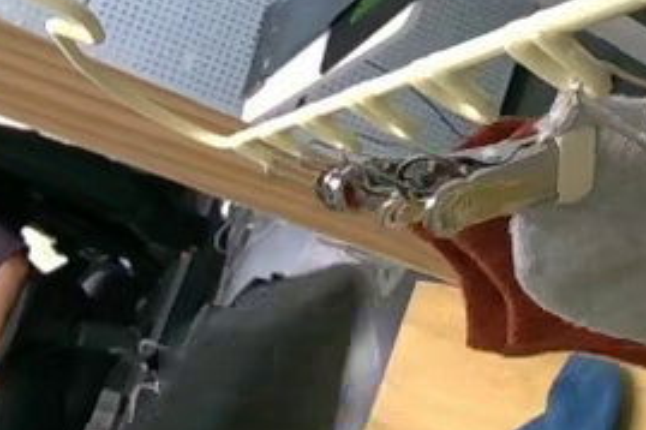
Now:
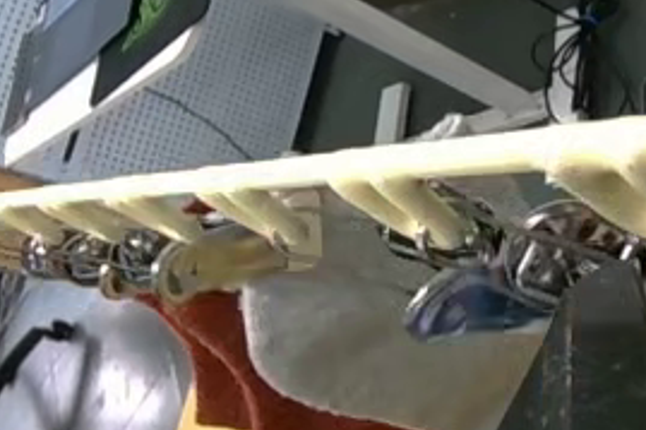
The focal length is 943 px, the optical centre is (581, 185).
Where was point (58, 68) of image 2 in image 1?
[293, 38]
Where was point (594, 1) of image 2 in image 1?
out of view
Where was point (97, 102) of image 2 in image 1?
[325, 70]
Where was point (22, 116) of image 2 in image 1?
[259, 82]
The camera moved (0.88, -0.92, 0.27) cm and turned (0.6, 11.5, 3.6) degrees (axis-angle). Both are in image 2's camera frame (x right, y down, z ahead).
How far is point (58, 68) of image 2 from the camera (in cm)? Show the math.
Match in image 1: (293, 38)
Lens distortion: small
With the camera's turn undone = (293, 38) rotated by (-0.6, -11.5, -3.6) degrees = (61, 62)
Shift in y = 62 - 68 = -6 px, too small to triangulate
Depth ≈ 121.9 cm
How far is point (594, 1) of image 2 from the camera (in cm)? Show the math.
Match in image 1: out of view, so can't triangulate
Depth ≈ 142.5 cm
